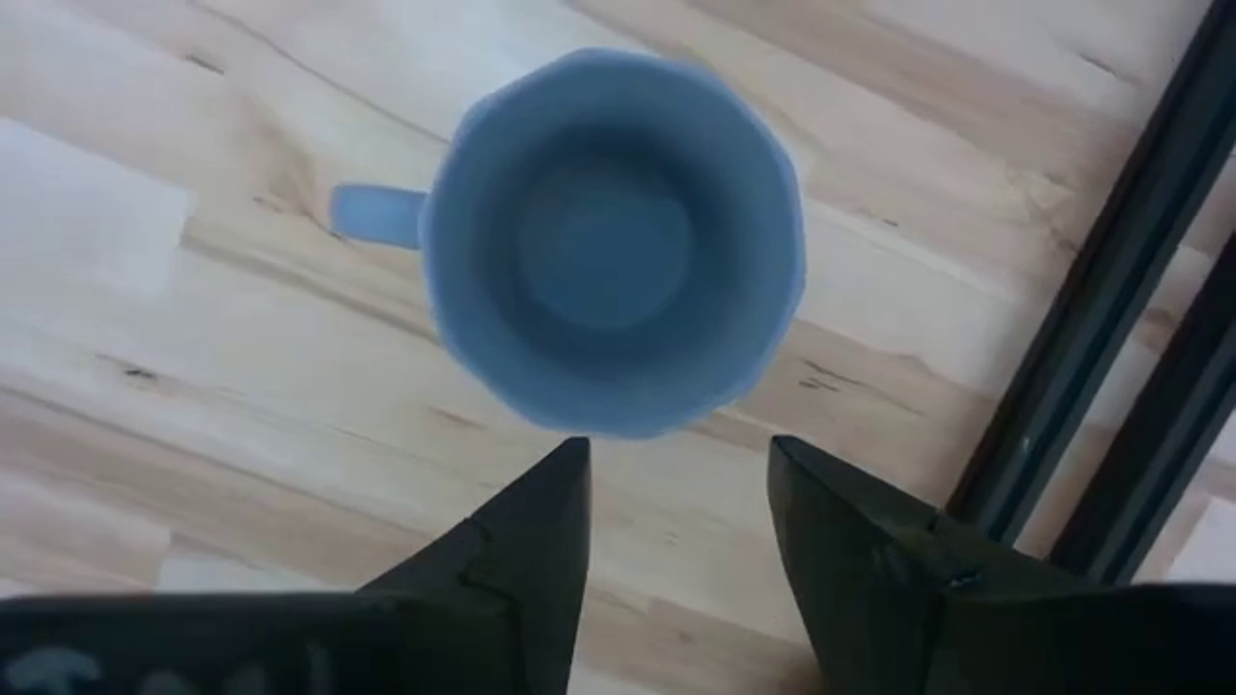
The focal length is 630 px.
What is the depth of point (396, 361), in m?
0.244
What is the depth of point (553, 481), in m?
0.085
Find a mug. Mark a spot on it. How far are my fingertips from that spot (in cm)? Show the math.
Where the fingertips would meet: pixel (681, 455), depth ~ 10.9 cm
Mug: pixel (603, 224), depth ~ 23.2 cm
Forward = object depth - fingertip depth = 23.2 - 10.9 = 12.3 cm
Right of the fingertips ~ -1.7 cm
Down from the fingertips ~ -6.5 cm
Straight-line distance = sqrt(forward**2 + right**2 + down**2) = sqrt(12.3**2 + (-1.7)**2 + (-6.5)**2) = 14.0 cm
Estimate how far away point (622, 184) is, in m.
0.228
